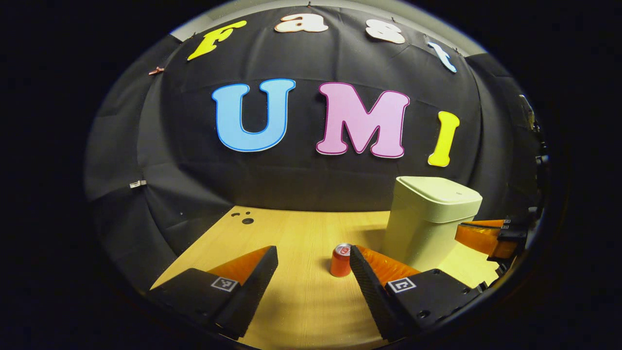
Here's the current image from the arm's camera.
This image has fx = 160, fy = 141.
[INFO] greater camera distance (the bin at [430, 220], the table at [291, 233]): the table
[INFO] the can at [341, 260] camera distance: 0.322m
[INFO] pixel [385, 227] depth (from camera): 0.578m
